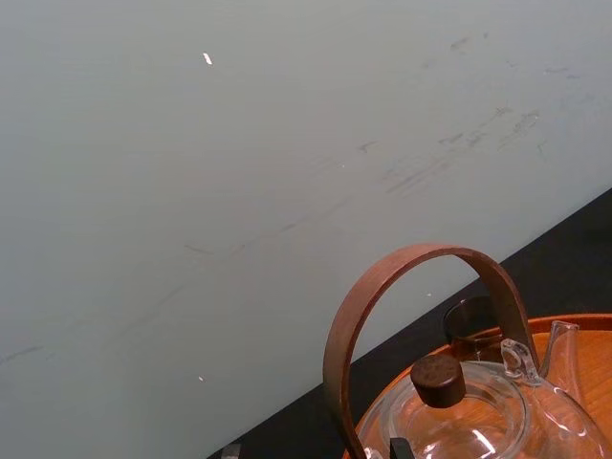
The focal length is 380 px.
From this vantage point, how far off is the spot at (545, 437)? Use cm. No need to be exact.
16 centimeters or so.
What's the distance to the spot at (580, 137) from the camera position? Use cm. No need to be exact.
Somewhere near 49 centimeters.
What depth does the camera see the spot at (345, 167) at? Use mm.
Somewhere near 391 millimeters.
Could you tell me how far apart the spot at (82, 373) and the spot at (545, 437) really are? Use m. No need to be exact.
Roughly 0.36 meters in a straight line.
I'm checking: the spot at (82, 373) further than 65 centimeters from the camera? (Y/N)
N
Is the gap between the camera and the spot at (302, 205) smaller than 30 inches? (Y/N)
Y
